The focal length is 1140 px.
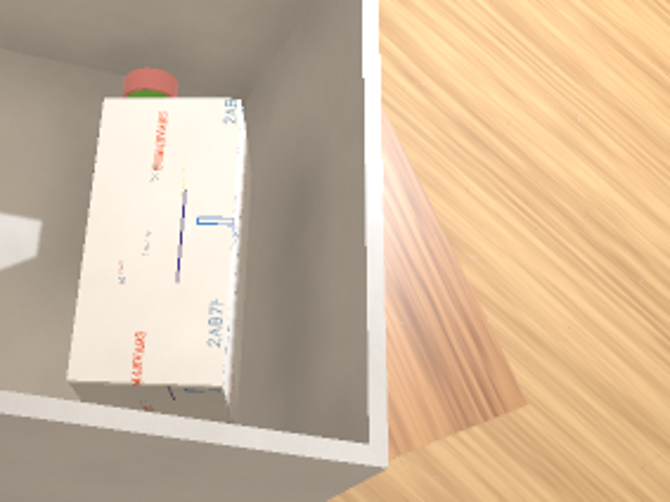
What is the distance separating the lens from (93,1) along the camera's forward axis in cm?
57.8

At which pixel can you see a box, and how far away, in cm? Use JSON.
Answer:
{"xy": [164, 259], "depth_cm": 46.8}

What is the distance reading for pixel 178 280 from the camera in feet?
1.52

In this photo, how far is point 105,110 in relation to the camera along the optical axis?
0.50m

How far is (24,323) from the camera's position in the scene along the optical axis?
56.2cm

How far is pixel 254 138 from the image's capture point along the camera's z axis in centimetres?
63.5

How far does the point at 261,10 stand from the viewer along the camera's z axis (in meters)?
0.59
